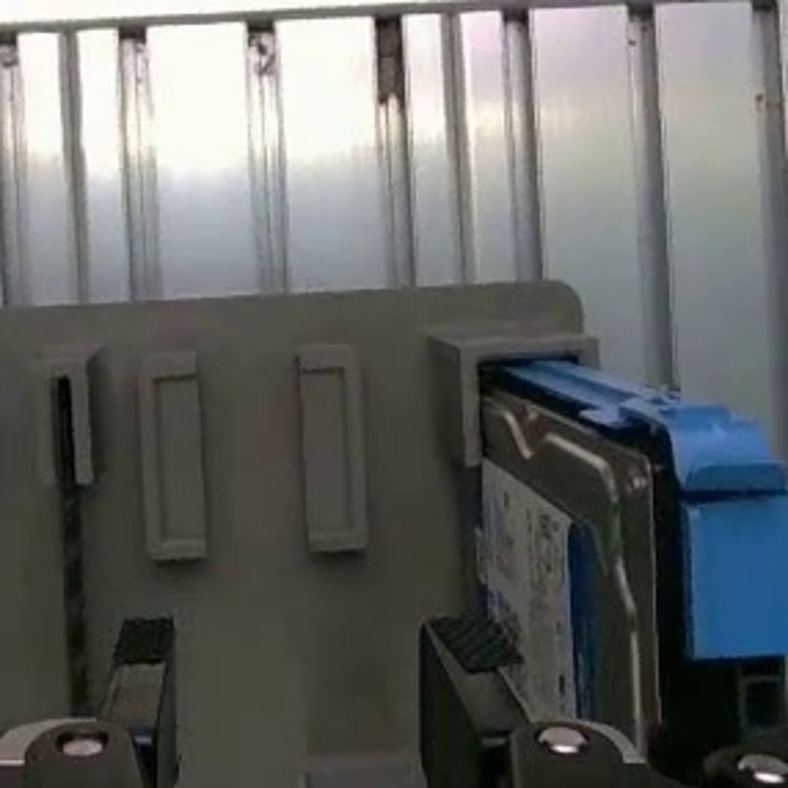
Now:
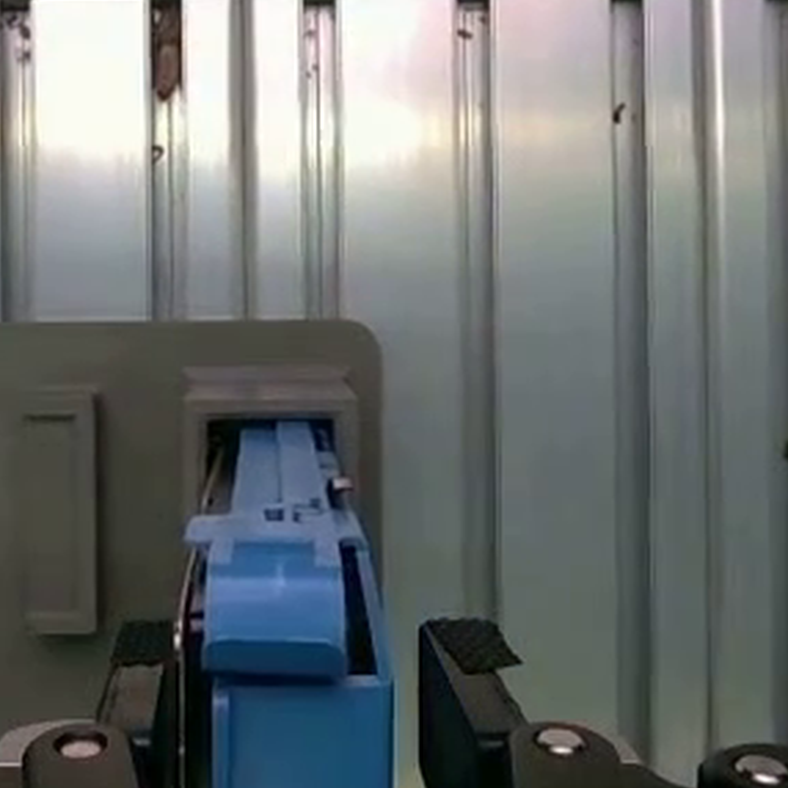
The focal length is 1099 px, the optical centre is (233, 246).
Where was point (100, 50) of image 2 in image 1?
[335, 64]
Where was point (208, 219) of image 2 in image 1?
[430, 202]
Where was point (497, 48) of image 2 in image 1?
[661, 53]
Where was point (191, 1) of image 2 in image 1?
[409, 20]
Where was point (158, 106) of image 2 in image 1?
[379, 109]
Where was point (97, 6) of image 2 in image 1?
[331, 26]
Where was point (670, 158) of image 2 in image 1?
out of view
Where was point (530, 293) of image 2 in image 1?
[697, 253]
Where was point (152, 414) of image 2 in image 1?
[400, 365]
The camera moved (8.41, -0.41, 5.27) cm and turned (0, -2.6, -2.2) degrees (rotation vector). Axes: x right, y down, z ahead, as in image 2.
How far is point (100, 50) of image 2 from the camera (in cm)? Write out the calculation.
Match in image 1: (335, 64)
Lens distortion: small
Corrected for the turn = (335, 64) rotated by (0, 2.6, 2.2) degrees = (393, 68)
Shift in x = 393 - 100 = 293 px
Pixels from centre = 393 - 233 = 160 px
Depth = (focal length · move right - pixels from centre · move ahead) / shift = (1099 · 8.41 - 160 · 5.27) / 293 = (9242.59 - 843.2) / 293 = 8399.39 / 293 = 28.7 cm
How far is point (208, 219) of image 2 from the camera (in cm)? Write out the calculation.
Match in image 1: (430, 202)
Lens distortion: small
Corrected for the turn = (430, 202) rotated by (0, 2.6, 2.2) degrees = (483, 210)
Shift in x = 483 - 208 = 275 px
Pixels from centre = 483 - 233 = 250 px
Depth = (focal length · move right - pixels from centre · move ahead) / shift = (1099 · 8.41 - 250 · 5.27) / 275 = (9242.59 - 1317.5) / 275 = 7925.09 / 275 = 28.8 cm
